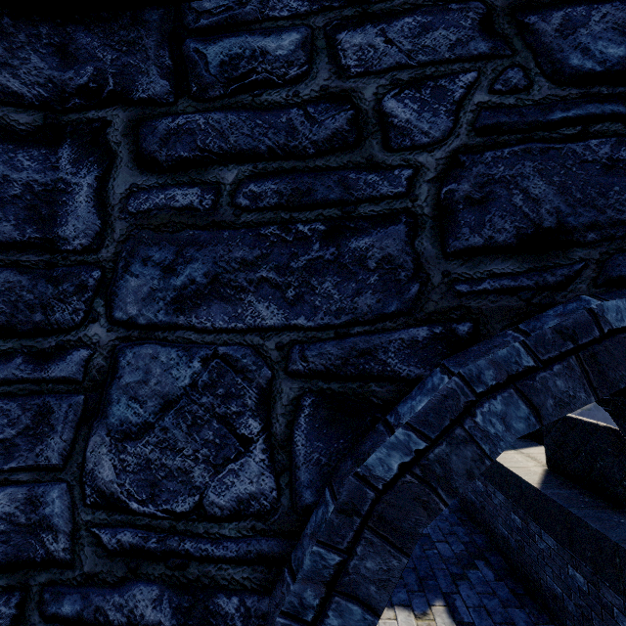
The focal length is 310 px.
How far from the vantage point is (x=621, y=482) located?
3986mm

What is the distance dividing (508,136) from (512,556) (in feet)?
22.4

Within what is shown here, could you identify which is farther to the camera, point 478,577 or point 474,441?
point 478,577

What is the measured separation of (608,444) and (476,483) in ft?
10.4

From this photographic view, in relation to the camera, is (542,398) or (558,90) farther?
(558,90)

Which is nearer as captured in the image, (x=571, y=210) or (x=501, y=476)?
(x=571, y=210)

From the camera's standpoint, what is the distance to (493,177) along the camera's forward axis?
1.24 meters

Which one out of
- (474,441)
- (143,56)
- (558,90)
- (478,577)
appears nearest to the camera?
(474,441)

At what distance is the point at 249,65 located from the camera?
54.7 inches

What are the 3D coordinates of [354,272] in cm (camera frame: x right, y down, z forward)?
(16, -16, 124)

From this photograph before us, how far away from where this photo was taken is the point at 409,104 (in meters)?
1.31

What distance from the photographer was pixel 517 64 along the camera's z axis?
129 centimetres

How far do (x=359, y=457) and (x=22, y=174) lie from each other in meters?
1.82

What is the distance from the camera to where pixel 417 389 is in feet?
3.73

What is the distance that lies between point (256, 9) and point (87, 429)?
196 centimetres

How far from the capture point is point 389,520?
3.38 ft

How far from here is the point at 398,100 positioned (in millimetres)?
1313

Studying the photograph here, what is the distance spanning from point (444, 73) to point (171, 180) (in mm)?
1239

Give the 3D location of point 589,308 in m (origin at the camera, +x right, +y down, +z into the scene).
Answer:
(0.94, -0.01, 1.06)

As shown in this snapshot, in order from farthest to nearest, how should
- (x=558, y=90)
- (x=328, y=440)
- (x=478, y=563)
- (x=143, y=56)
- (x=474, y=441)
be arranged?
(x=478, y=563) > (x=143, y=56) > (x=558, y=90) > (x=328, y=440) > (x=474, y=441)

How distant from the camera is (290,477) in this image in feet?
3.83

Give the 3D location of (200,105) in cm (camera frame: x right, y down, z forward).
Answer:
(-50, -92, 138)

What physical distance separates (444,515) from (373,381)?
7771 millimetres
